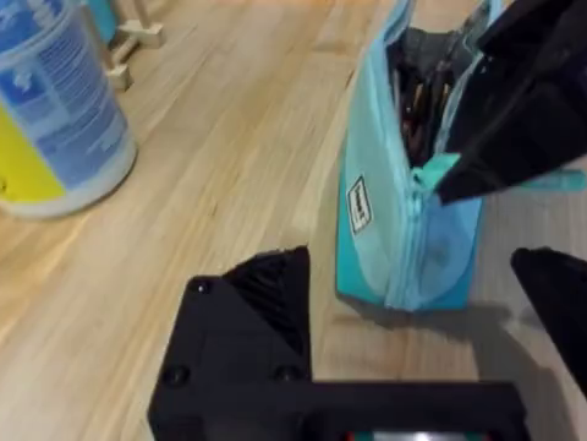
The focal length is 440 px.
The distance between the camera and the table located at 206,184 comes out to 33 centimetres.
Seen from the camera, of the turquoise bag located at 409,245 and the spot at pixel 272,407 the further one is the turquoise bag located at 409,245.
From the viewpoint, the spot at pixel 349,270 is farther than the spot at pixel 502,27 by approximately 8 centimetres.
